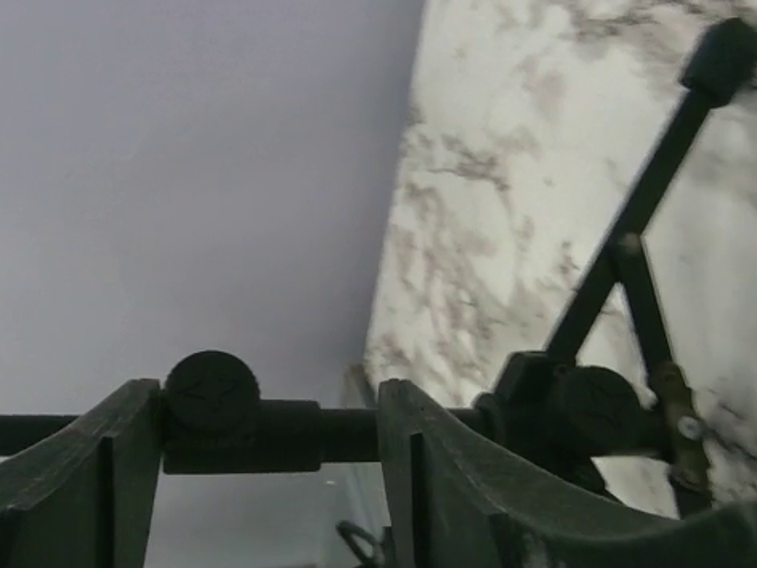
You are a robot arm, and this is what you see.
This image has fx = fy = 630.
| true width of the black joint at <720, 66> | 0.017 metres |
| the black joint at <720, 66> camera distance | 0.168 metres |
